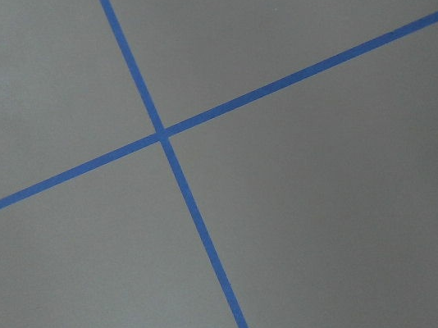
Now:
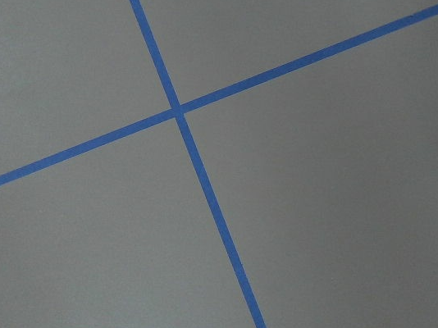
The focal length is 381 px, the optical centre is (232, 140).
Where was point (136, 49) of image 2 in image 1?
[120, 75]
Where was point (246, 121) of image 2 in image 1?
[230, 143]
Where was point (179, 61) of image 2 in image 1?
[162, 84]
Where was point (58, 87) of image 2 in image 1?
[48, 114]
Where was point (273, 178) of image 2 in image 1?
[259, 200]
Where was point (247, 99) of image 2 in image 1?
[231, 121]
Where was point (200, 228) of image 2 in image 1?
[188, 251]
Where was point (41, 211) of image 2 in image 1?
[36, 234]
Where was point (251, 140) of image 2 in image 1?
[236, 162]
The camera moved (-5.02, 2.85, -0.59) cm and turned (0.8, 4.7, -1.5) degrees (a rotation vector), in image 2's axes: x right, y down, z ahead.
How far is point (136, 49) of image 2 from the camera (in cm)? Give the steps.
Same point in image 1: (120, 75)
Lens distortion: small
Corrected for the turn = (120, 75) rotated by (-0.8, -4.7, 1.5) degrees = (87, 75)
Shift in x = 87 - 136 = -49 px
Pixels from centre = 87 - 232 = -145 px
Depth = (focal length · move right - pixels from centre · move ahead) / shift = (381 · (-5.02) - (-145) · (-0.59)) / (-49) = (-1912.62 - 85.55) / (-49) = -1998.17 / (-49) = 40.8 cm
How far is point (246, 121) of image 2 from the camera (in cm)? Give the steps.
Same point in image 1: (230, 143)
Lens distortion: small
Corrected for the turn = (230, 143) rotated by (-0.8, -4.7, 1.5) degrees = (199, 148)
Shift in x = 199 - 246 = -47 px
Pixels from centre = 199 - 232 = -33 px
Depth = (focal length · move right - pixels from centre · move ahead) / shift = (381 · (-5.02) - (-33) · (-0.59)) / (-47) = (-1912.62 - 19.47) / (-47) = -1932.09 / (-47) = 41.1 cm
